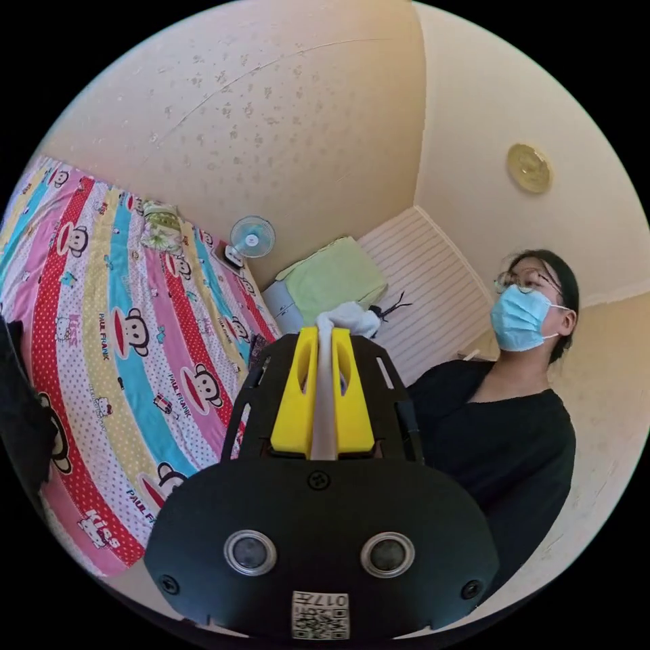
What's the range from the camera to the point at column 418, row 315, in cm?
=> 233.1 cm
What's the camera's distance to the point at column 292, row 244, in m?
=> 1.937 m
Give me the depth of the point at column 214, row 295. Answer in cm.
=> 96.5 cm
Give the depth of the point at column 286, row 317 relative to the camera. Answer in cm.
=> 224.4 cm
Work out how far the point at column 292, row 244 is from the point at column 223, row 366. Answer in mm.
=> 1605 mm
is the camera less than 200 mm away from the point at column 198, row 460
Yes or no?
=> no
